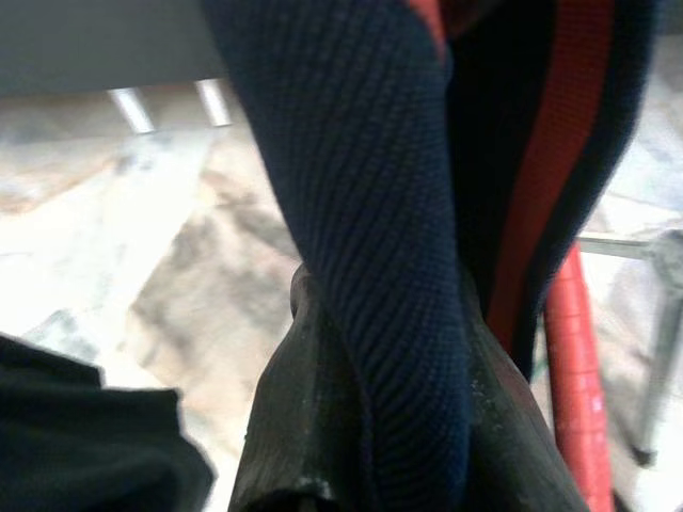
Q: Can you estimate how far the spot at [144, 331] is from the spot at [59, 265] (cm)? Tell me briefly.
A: Approximately 25 centimeters.
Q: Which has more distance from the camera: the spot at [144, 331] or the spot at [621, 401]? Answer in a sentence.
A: That would be the spot at [144, 331].
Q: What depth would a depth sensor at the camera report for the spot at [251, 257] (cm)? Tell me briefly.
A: Close to 85 centimeters.
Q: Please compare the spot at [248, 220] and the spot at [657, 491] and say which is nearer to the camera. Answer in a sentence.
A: The spot at [657, 491] is closest.
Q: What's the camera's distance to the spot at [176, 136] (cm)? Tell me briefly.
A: Around 99 centimeters.
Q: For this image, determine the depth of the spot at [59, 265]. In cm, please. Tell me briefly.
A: 87 centimeters or so.
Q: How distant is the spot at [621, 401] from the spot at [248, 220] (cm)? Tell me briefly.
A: Just about 74 centimeters.
